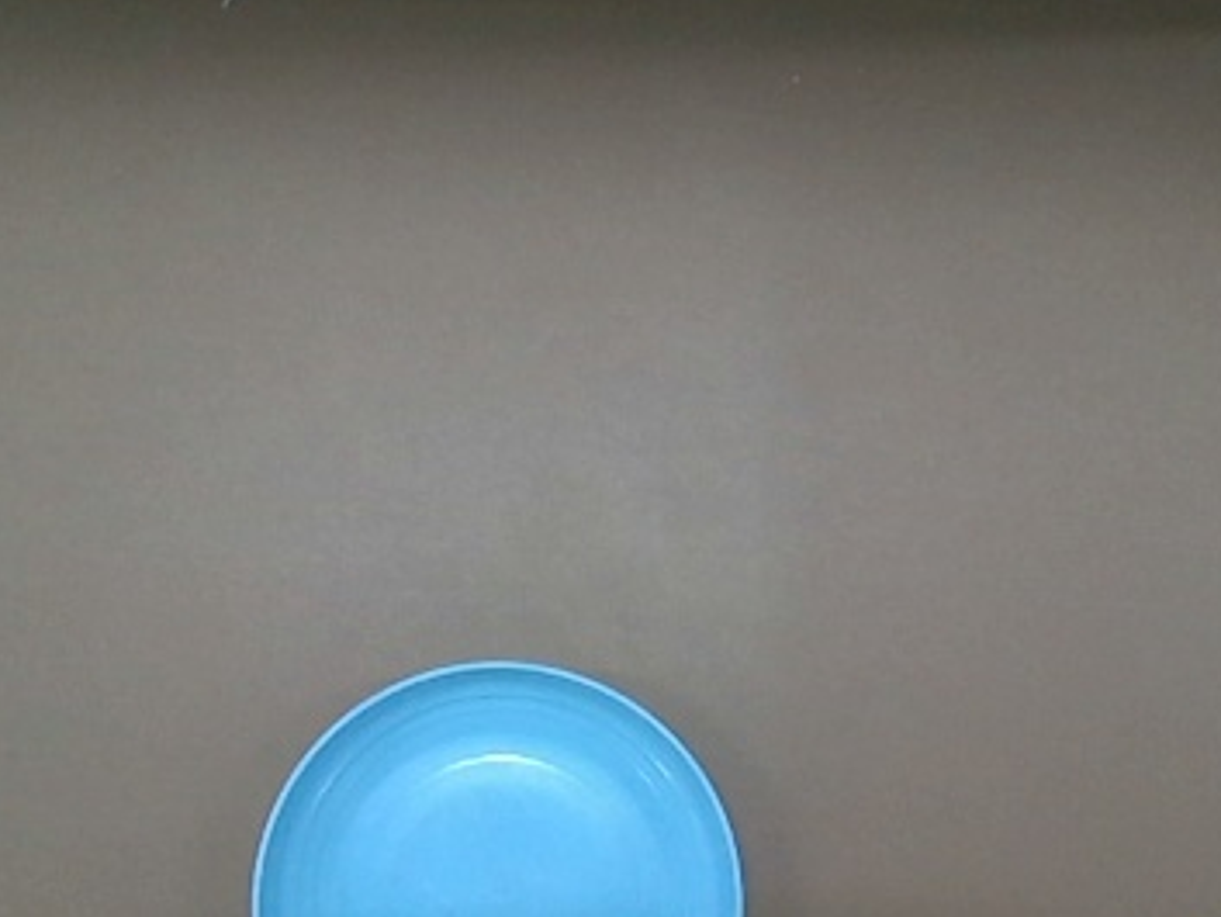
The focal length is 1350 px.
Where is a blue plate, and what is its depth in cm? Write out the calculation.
Position in the image: (499, 877)
Endpoints: (254, 908), (741, 908)
Span in the image = 741 - 254 = 487 px
Real span ~ 19.8 cm
Depth = focal length * real span / span in the image = 1350 * 19.8 / 487 = 54.9 cm
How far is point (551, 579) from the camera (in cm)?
56.9
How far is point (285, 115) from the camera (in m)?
0.570
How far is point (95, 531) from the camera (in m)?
0.562
